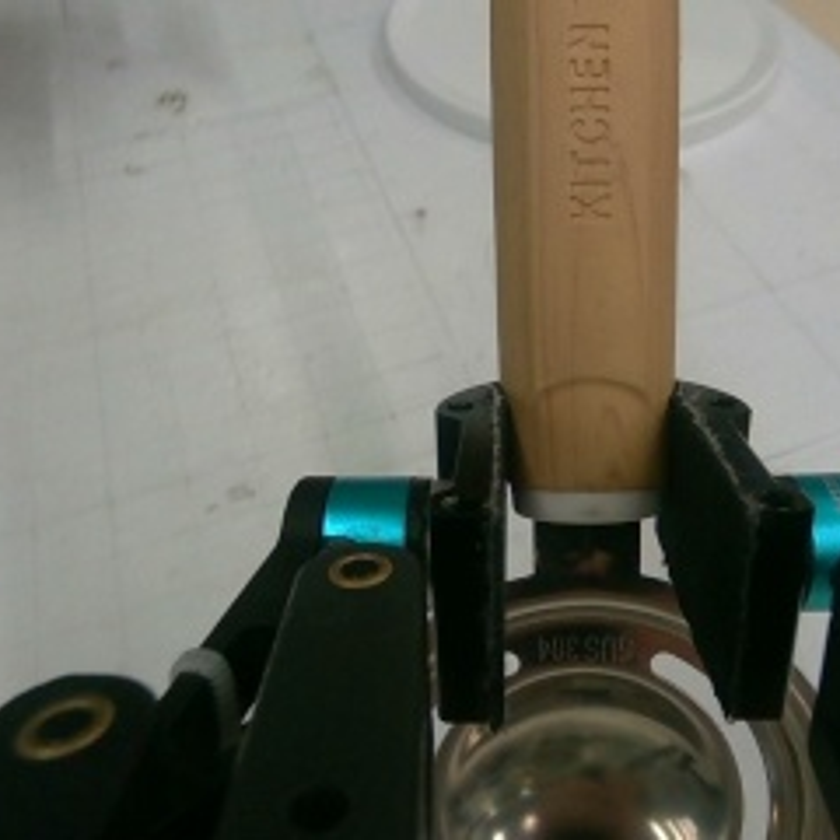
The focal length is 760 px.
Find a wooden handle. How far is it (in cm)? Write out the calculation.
Position in the image: (582, 50)
Edges: (498, 260), (673, 260)
Size in pixels = 673 - 498 = 175 px
Physical size ≈ 2.3 cm
Depth = focal length * physical size / size in pixels = 760 * 2.3 / 175 = 10.0 cm
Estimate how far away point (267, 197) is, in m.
0.334
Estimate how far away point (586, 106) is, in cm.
9.4
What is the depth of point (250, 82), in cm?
38.8
